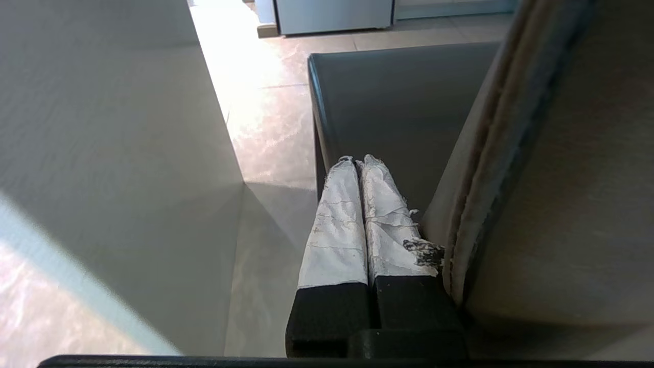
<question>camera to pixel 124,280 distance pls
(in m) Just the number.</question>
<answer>0.405</answer>
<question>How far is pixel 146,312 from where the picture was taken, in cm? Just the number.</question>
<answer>44.4</answer>
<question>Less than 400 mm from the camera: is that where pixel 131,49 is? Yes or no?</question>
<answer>No</answer>
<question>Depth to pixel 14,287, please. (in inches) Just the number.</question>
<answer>34.8</answer>
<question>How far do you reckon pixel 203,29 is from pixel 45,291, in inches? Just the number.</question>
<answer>67.0</answer>
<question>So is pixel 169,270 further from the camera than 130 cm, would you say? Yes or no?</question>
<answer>No</answer>
